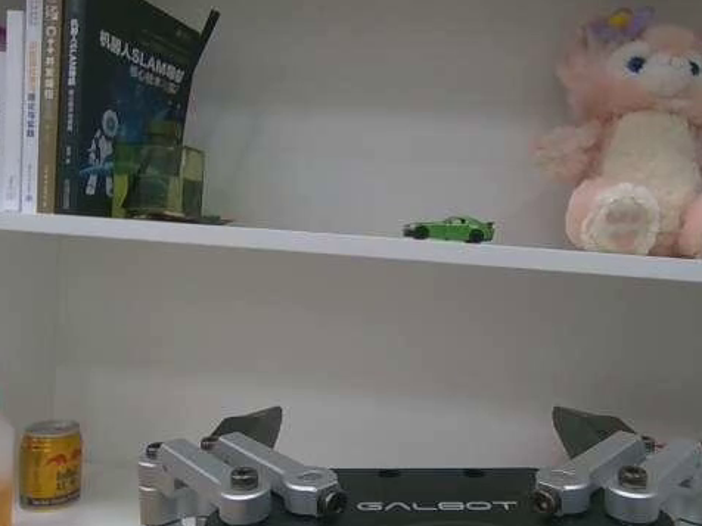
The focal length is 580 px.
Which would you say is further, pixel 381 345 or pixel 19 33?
pixel 381 345

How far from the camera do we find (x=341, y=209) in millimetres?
759

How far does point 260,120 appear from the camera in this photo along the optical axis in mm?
779

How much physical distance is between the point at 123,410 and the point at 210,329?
176 mm

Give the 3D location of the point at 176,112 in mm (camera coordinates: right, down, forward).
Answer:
(-225, -194, 776)

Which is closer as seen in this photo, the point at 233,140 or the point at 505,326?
the point at 505,326

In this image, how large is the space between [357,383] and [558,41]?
497 millimetres

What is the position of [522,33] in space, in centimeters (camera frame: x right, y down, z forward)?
(21.1, -28.2, 71.0)

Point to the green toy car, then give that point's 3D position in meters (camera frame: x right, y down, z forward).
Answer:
(449, 229), at (0.088, -0.030, 0.516)

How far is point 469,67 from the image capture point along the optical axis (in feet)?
2.374

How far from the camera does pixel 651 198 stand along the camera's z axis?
48.0 centimetres

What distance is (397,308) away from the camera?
747 millimetres

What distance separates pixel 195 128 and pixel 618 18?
1.755ft

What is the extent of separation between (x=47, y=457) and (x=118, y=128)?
15.31 inches

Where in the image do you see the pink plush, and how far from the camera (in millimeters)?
(659, 145), 558 millimeters

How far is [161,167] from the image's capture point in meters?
0.672

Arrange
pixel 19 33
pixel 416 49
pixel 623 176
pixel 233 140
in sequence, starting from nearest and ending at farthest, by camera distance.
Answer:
pixel 623 176, pixel 19 33, pixel 416 49, pixel 233 140

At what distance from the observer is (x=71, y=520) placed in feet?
2.190

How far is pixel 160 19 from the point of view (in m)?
0.722
